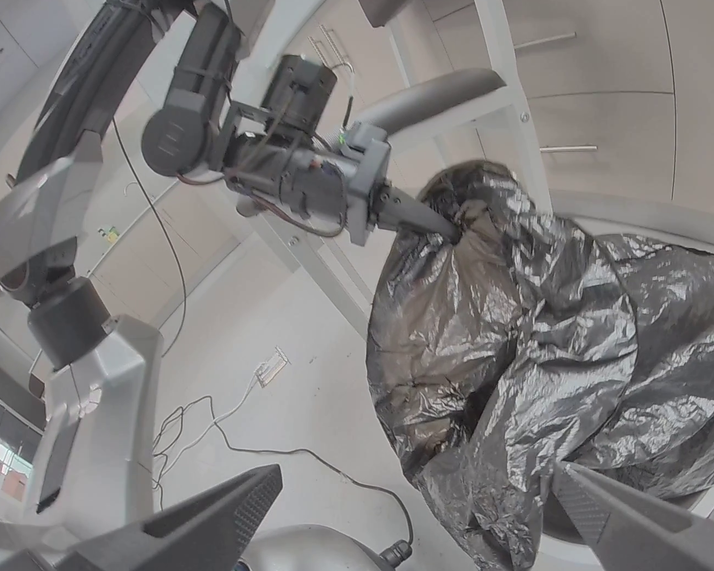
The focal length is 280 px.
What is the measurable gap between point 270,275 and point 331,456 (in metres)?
1.113

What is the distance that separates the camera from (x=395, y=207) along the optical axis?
22.8cm

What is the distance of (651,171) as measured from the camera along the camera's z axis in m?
0.350

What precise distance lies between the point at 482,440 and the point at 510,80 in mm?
422

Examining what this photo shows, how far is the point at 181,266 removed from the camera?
2382mm

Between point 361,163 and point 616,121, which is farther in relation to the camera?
point 616,121

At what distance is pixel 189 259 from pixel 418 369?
2.701 metres

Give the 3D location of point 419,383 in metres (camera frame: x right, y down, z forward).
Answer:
(0.046, 0.073, 0.202)

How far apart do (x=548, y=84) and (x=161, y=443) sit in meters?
1.666

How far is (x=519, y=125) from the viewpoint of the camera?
1.096ft

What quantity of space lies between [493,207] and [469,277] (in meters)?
0.055

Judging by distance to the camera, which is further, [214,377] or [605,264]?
[214,377]

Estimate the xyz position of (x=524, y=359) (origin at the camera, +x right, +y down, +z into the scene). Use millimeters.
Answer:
(74, 32, 110)

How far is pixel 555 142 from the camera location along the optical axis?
0.494 metres

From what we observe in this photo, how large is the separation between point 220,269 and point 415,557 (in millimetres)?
2421

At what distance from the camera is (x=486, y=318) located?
0.185 meters

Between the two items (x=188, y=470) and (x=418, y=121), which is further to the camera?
(x=188, y=470)

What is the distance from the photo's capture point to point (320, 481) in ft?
1.635

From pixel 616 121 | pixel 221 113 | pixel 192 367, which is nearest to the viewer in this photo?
pixel 221 113

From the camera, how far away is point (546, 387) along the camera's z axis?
0.314 feet

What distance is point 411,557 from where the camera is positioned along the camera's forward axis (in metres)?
0.312

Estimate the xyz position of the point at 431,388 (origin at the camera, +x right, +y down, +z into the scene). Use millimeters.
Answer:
(54, 75, 195)

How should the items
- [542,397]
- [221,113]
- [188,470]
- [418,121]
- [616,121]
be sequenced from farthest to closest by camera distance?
[188,470] > [616,121] > [418,121] > [221,113] > [542,397]
